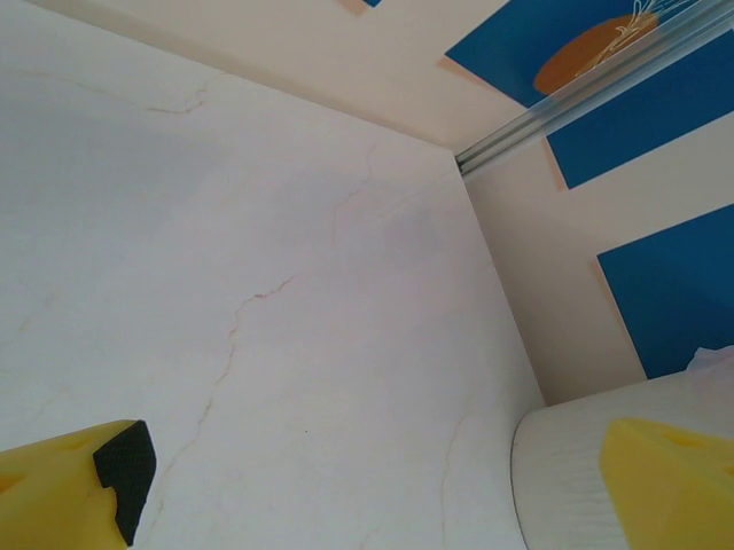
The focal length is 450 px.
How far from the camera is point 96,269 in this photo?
28.2cm

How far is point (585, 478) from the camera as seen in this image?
45.6 centimetres

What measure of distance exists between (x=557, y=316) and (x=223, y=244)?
22.01 inches

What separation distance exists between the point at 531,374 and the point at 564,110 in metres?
0.405

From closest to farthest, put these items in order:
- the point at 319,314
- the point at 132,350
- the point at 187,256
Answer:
the point at 132,350 < the point at 187,256 < the point at 319,314

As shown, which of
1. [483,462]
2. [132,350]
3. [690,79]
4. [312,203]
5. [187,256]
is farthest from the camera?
[690,79]

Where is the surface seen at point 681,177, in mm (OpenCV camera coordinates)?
(426, -132, 605)

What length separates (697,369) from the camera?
0.463m

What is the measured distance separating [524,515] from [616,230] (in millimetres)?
417

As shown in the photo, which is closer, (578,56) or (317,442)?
(317,442)

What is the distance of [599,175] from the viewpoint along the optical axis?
674mm

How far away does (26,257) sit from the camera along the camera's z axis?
0.257 m

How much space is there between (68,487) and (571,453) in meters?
0.514

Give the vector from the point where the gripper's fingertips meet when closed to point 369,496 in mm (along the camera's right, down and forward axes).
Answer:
(0, 148, 276)

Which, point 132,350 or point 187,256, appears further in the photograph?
point 187,256

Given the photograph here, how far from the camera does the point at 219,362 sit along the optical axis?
319mm

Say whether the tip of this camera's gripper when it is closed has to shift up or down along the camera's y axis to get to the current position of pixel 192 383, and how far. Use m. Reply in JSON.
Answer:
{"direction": "down", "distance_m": 0.038}

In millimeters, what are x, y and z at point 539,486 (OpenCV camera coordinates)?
(187, 231, 488)

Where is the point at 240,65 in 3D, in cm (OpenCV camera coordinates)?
(-12.5, -20.5, 44.0)

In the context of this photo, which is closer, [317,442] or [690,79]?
[317,442]

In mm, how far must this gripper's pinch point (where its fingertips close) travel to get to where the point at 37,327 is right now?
241

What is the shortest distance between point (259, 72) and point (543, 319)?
0.557 meters

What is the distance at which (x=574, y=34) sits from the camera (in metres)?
0.550

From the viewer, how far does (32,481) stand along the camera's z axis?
0.220 feet

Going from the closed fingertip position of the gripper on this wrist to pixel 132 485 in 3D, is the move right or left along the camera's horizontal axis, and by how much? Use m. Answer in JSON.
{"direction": "left", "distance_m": 0.048}

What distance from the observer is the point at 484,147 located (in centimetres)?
76.2

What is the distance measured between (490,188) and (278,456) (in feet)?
2.008
